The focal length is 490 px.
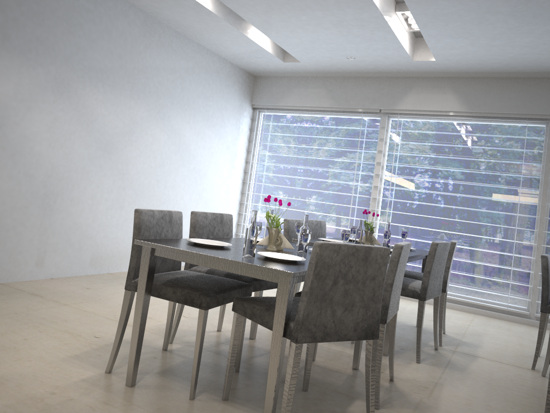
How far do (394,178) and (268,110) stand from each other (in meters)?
1.92

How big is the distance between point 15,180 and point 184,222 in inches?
85.4

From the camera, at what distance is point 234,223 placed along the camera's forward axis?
6.56m

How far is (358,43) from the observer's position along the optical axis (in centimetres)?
469

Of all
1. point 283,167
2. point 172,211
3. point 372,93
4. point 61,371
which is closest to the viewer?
point 61,371

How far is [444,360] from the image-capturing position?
331cm

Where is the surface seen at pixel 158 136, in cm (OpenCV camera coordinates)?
(-120, -72, 502)

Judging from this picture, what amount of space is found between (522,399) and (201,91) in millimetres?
4255

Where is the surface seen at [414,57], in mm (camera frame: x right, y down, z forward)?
(1446, -1537, 5012)

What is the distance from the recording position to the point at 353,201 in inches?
237

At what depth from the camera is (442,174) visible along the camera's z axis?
5565 mm

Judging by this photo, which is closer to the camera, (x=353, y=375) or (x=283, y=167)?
(x=353, y=375)

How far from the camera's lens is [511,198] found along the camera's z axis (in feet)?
17.2

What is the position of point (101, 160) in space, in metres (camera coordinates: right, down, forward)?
(-1.56, -0.41, 4.40)

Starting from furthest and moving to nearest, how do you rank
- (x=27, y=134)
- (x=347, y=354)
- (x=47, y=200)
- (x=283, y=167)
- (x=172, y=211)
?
1. (x=283, y=167)
2. (x=47, y=200)
3. (x=27, y=134)
4. (x=347, y=354)
5. (x=172, y=211)

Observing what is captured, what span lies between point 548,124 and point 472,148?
77 cm

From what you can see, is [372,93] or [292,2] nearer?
[292,2]

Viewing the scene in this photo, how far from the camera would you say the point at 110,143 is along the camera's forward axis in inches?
176

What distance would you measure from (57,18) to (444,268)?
3486mm

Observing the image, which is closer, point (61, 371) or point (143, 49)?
point (61, 371)

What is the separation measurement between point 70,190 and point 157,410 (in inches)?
104

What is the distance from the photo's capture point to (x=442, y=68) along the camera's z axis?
515 centimetres

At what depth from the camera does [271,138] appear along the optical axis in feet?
21.6
